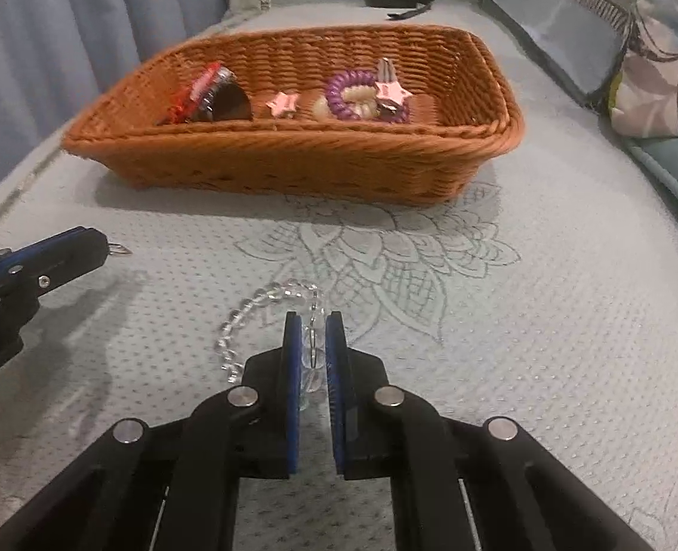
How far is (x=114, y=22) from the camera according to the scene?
0.525m

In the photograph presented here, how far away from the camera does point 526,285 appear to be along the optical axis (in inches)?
6.69

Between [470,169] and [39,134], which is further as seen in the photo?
[39,134]

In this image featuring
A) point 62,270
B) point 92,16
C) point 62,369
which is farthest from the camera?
point 92,16

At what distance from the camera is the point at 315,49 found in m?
0.276

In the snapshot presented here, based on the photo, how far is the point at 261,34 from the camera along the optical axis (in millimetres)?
274

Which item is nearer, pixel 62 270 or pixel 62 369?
pixel 62 270

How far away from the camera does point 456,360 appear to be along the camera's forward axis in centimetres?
14.7

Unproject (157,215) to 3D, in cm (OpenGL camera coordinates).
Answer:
(-11.9, 3.8, -21.9)

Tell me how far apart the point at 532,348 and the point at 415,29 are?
0.852 feet

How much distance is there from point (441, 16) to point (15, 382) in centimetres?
86.5

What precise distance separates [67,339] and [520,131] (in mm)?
254

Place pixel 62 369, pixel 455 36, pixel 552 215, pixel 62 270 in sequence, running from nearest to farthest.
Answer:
pixel 62 270 < pixel 62 369 < pixel 552 215 < pixel 455 36

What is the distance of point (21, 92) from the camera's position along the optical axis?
0.384 meters

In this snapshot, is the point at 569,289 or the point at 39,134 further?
the point at 39,134

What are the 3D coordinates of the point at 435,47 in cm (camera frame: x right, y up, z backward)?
(8.4, 18.6, -25.5)

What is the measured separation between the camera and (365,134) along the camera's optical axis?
0.147 metres

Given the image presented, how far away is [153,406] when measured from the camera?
0.138 metres

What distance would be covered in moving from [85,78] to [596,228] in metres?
0.806

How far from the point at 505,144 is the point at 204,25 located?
1076mm

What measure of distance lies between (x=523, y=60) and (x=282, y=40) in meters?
0.374

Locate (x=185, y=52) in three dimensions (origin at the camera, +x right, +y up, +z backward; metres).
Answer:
(-0.148, 0.215, -0.287)

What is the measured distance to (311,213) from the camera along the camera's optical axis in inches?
8.19
